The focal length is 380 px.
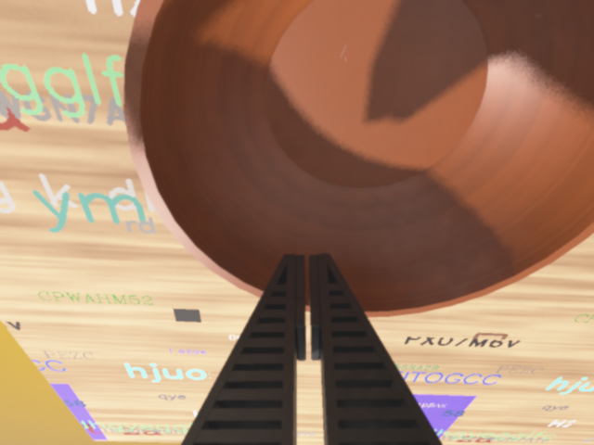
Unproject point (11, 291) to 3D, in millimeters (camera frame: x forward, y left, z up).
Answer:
(171, 127, -31)

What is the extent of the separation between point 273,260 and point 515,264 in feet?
0.23

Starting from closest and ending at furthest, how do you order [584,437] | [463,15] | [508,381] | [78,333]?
[463,15], [78,333], [508,381], [584,437]

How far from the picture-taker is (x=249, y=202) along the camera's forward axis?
116 mm

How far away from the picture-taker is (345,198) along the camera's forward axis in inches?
5.04

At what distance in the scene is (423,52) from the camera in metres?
0.10

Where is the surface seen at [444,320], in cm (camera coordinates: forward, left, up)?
(18.7, -7.2, -4.8)

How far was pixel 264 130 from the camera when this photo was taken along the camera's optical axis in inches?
4.41

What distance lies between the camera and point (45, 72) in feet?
0.35

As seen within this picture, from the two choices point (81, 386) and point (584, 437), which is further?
point (584, 437)

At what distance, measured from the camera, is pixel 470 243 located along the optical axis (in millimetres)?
119

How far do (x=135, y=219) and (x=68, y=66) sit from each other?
0.184ft

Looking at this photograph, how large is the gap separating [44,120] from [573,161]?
0.489ft

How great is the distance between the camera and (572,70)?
9.0 cm

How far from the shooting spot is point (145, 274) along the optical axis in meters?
0.16

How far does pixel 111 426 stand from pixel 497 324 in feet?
0.87

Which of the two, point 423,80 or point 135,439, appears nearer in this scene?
point 423,80
